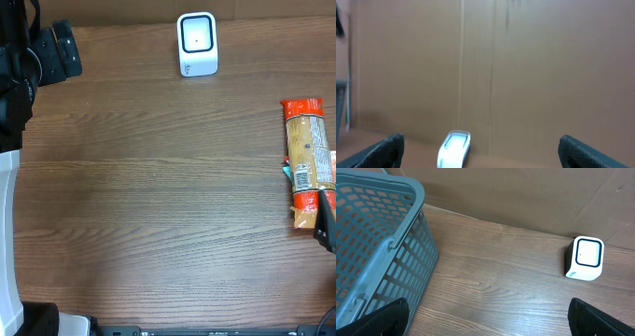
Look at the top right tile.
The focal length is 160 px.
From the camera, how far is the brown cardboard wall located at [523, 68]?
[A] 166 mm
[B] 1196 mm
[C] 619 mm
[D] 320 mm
[C]
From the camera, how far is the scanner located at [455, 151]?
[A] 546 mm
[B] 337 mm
[A]
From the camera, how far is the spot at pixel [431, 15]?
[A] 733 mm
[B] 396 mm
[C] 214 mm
[A]
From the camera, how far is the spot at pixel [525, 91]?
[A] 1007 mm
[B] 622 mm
[B]
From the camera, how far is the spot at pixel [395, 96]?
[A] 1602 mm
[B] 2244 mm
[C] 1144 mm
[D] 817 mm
[D]
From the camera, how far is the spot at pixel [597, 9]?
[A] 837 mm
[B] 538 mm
[B]
